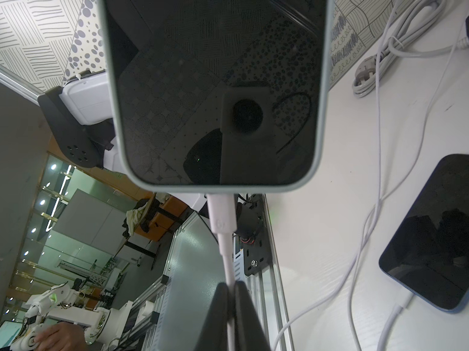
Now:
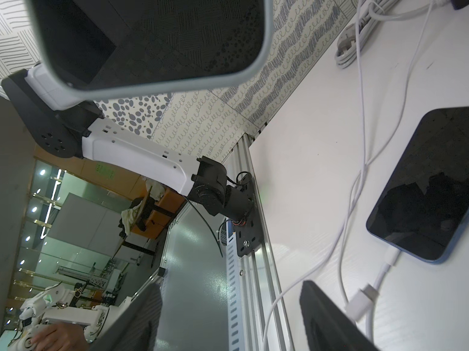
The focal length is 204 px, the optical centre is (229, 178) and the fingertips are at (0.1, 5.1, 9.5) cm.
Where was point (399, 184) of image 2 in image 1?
[411, 216]
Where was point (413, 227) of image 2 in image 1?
[424, 261]
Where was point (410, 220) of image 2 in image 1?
[421, 254]
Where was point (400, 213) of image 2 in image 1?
[411, 247]
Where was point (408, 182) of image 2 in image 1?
[421, 214]
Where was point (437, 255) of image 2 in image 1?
[452, 304]
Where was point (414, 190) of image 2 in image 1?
[426, 224]
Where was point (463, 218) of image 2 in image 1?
out of view
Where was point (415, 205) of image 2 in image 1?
[426, 239]
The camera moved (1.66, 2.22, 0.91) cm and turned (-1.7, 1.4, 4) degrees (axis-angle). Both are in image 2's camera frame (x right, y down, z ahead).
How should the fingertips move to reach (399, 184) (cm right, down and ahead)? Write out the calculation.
In image 1: (411, 216)
Lens distortion: small, but non-square pixels can throw off triangulation
Depth by eye ≈ 23.0 cm
Right of the camera = (x - centre x) * depth / focal length = (399 - 229) * 23.0 / 204 = 19.2 cm
Down from the camera = (y - centre y) * depth / focal length = (184 - 178) * 23.0 / 204 = 0.7 cm
From the fingertips = (right, down, depth) - fingertips = (19.2, 0.7, 23.0) - (0.1, 5.1, 9.5) = (19.1, -4.4, 13.5) cm
Between the fingers? no
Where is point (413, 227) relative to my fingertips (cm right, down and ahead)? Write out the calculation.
In image 1: (424, 261)
Lens distortion: small, but non-square pixels can throw off triangulation
Depth by eye ≈ 20.2 cm
Right of the camera ≈ 18.3 cm
Down from the camera ≈ 4.6 cm
From the fingertips = (right, down, depth) - fingertips = (18.3, 4.6, 20.2) - (0.1, 5.1, 9.5) = (18.2, -0.5, 10.7) cm
Between the fingers? no
